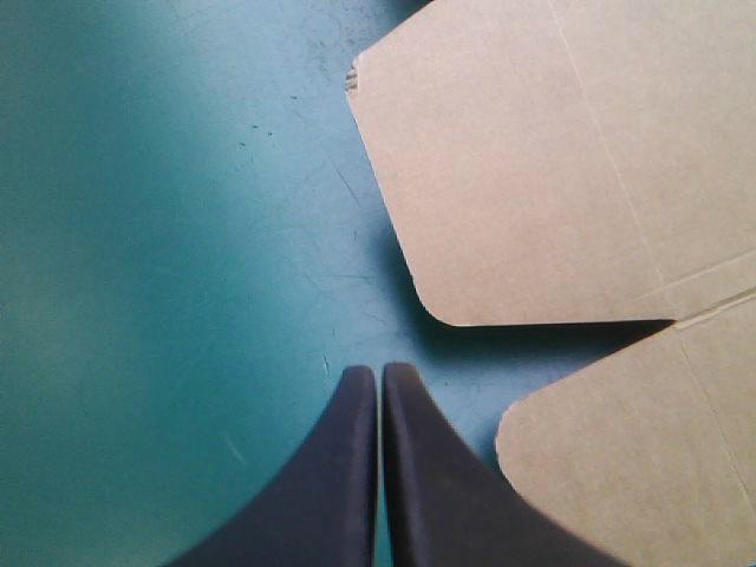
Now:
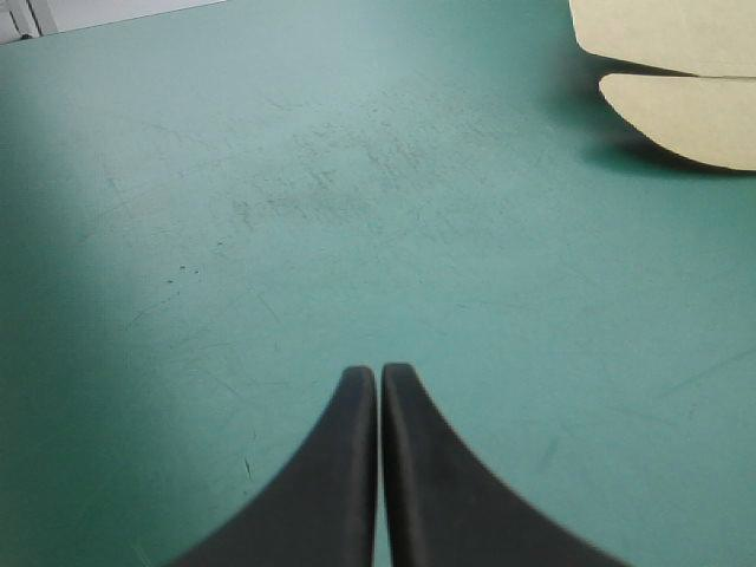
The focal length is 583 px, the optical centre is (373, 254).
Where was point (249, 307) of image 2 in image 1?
[327, 186]
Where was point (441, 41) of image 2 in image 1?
out of view
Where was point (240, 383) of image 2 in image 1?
[318, 276]
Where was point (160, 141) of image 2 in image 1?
out of view
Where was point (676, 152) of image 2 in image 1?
out of view
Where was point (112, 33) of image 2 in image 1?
out of view
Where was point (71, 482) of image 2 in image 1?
[160, 365]
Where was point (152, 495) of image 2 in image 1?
[237, 387]
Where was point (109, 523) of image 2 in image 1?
[198, 410]
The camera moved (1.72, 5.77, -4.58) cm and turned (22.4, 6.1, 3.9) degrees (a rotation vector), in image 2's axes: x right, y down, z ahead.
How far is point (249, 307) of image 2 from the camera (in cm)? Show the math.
Match in image 1: (327, 186)
Lens distortion: small
With the camera's turn undone = (327, 186) rotated by (-22.4, -6.1, -3.9) degrees = (264, 425)
Parallax in y = 425 − 307 = 118 px
Pixels from centre = 425 − 254 = 171 px
Depth = (focal length × move down − pixels from centre × move ahead) / parallax = (583 × 5.77 − 171 × (-4.58)) / 118 = (3363.91 − (-783.18)) / 118 = 4147.09 / 118 = 35.1 cm
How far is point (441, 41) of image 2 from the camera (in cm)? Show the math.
Match in image 1: out of view, so can't triangulate
Depth ≈ 61.9 cm
